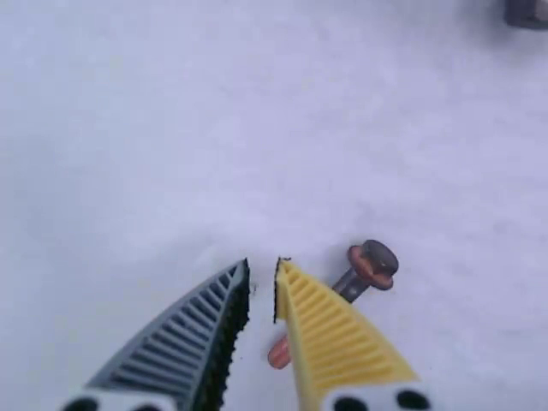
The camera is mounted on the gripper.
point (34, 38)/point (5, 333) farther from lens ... Point (5, 333)
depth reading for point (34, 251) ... 162 mm
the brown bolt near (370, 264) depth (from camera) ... 150 mm
